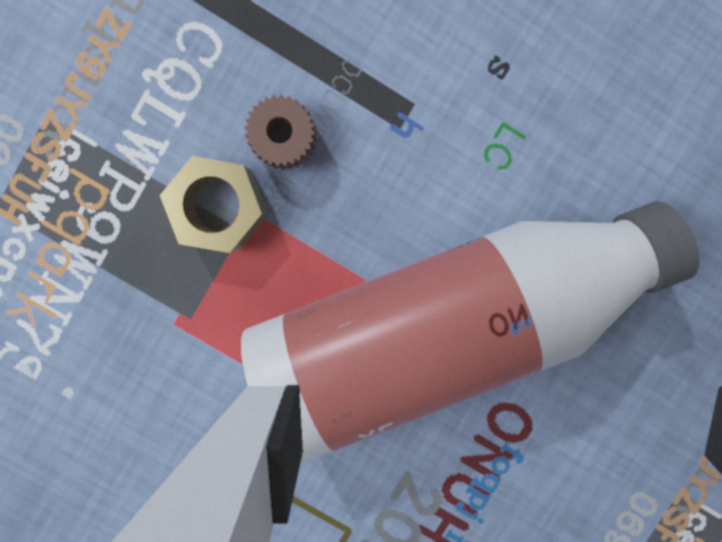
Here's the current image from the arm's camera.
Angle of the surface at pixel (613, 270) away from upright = 66°
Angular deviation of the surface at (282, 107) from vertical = 90°
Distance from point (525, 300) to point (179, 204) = 12.4cm
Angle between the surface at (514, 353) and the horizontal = 23°
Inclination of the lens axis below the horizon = 84°
